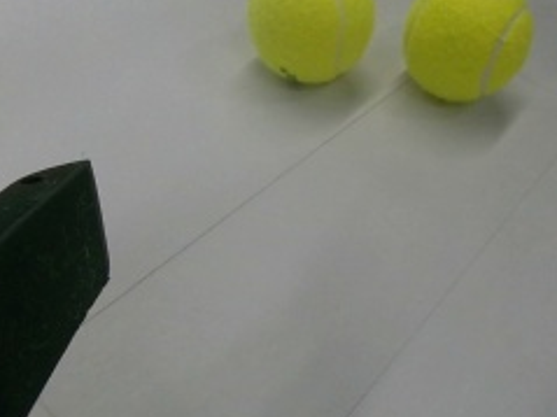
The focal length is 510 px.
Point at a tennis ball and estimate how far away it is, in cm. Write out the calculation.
Position in the image: (313, 8)
Opposite edges: (248, 16), (374, 16)
Size in the image = 374 - 248 = 126 px
Physical size ≈ 6.3 cm
Distance = focal length * physical size / size in the image = 510 * 6.3 / 126 = 25.5 cm
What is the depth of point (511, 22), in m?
0.242
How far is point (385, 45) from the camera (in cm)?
31.7
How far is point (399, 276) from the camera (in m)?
0.211
